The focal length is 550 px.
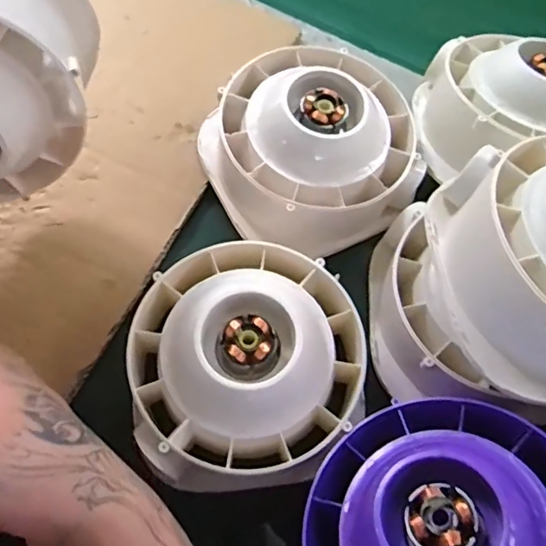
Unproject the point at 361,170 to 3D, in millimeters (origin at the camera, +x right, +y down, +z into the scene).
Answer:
(55, -64, 344)

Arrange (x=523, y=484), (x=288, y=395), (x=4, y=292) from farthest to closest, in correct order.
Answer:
(x=4, y=292)
(x=288, y=395)
(x=523, y=484)

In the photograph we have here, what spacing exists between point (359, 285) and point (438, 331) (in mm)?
75

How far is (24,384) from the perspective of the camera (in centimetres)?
24.6

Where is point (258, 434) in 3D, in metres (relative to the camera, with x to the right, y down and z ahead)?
(-0.007, 0.083, 0.285)

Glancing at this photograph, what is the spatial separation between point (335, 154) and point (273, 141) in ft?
0.134

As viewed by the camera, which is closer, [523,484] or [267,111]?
[523,484]

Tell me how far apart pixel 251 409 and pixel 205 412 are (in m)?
0.025

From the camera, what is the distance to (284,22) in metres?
0.453

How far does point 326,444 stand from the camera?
28.6 cm

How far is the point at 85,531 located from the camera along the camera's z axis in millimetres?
225

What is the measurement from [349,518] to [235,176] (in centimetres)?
22.8

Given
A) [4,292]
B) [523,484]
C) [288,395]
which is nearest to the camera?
[523,484]

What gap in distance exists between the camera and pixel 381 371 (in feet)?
1.125

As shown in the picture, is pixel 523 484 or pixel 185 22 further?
pixel 185 22

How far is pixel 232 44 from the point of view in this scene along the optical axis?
44.5cm

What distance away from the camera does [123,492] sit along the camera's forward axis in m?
0.234

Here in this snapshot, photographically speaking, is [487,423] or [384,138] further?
[384,138]

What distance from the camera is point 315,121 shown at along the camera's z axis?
0.339 meters

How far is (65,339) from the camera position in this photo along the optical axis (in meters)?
0.341

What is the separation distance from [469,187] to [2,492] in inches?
10.20

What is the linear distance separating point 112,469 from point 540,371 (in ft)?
0.666

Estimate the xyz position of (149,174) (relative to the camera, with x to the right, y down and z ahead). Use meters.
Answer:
(-0.088, -0.070, 0.393)
